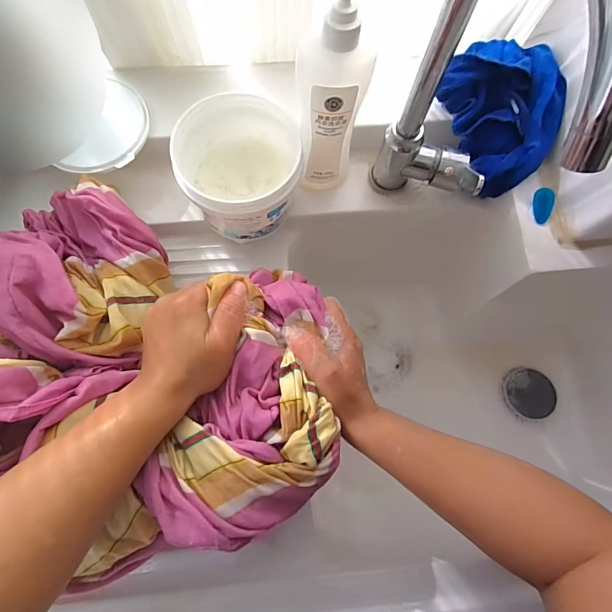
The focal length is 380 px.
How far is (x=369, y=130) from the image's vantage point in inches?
17.94

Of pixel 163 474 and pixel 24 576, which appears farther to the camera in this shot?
pixel 163 474

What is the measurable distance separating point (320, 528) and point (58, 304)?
16.26 inches

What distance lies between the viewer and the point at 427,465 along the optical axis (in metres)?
0.297

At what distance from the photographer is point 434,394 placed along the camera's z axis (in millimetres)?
593

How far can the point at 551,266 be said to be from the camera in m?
0.422

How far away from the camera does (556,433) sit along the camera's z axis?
60.8 centimetres

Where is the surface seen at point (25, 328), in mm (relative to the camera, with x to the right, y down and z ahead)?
(-231, 18, 310)

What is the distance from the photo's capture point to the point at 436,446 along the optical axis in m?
0.302

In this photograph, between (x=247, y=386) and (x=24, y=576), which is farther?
(x=247, y=386)

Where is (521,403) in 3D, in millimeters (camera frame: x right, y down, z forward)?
(321, 146, 578)

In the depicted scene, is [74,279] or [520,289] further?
[520,289]

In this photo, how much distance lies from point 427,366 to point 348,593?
12.74 inches

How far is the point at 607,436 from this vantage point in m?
0.533

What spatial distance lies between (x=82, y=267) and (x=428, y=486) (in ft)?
1.201

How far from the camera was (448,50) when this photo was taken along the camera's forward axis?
30.5 centimetres

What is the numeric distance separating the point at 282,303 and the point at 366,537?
1.210 feet

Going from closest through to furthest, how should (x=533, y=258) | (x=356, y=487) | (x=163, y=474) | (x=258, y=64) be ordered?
1. (x=163, y=474)
2. (x=533, y=258)
3. (x=258, y=64)
4. (x=356, y=487)

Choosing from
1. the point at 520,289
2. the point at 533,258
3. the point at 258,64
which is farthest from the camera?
the point at 520,289

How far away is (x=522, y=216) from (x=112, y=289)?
43.4cm

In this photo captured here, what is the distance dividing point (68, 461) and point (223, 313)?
0.139 meters

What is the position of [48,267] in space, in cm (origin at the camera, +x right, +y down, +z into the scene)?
(-21.1, -3.1, 31.0)

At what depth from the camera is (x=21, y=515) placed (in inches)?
8.43
